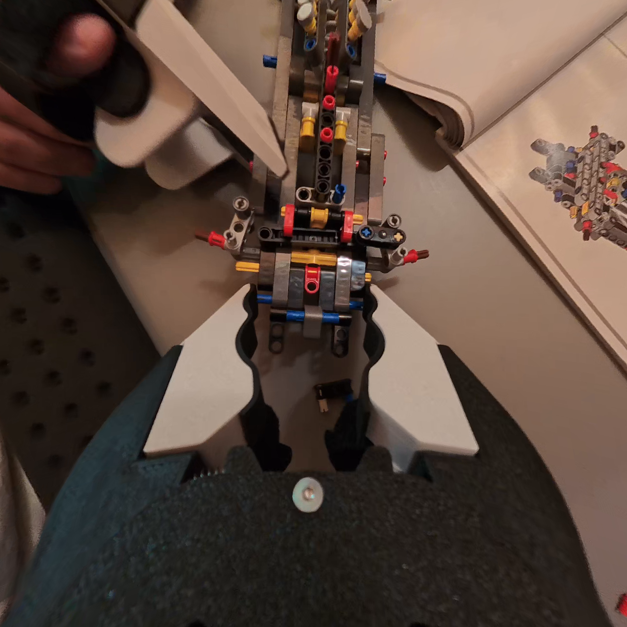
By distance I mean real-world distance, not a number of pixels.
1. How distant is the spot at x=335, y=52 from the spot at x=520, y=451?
Roughly 0.175 metres.
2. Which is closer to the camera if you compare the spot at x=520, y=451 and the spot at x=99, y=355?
That's the spot at x=520, y=451.
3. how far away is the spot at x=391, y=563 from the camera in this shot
Its depth is about 0.041 metres.
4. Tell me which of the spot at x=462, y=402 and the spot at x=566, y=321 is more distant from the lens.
The spot at x=566, y=321 sits farther back.
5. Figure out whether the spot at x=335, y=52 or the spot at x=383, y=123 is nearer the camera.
The spot at x=335, y=52 is nearer the lens.
